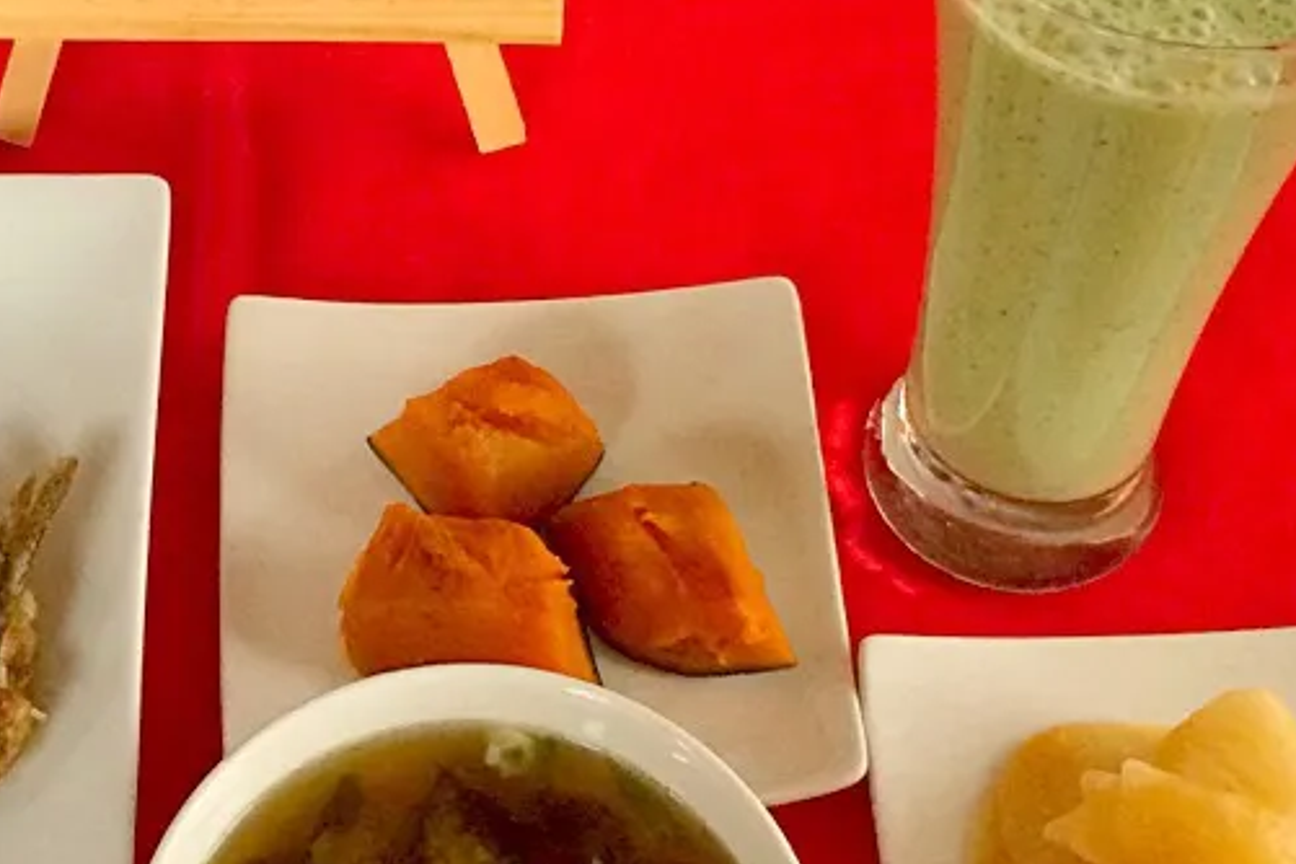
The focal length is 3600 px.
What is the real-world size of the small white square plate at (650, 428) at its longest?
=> Approx. 0.128 metres
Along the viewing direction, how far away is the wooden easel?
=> Approx. 0.757 metres
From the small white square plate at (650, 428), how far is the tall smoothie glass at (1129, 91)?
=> Approx. 0.136 metres
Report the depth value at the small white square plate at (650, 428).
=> Approx. 0.748 metres
